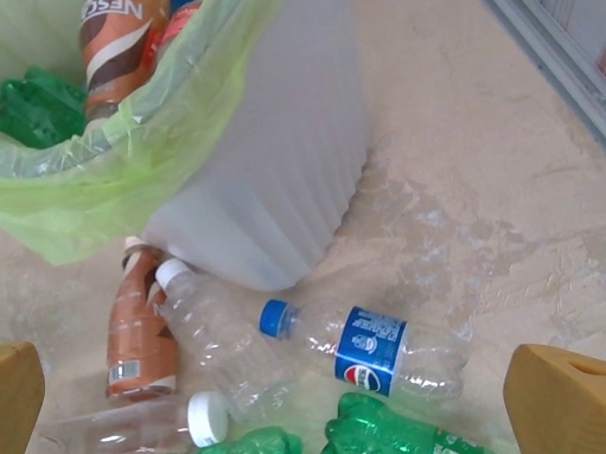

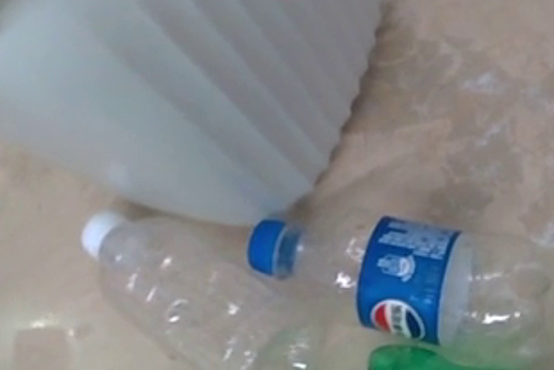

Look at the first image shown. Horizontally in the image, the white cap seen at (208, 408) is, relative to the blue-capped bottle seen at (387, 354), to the left.
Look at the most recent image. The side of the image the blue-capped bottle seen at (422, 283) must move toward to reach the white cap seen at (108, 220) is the left.
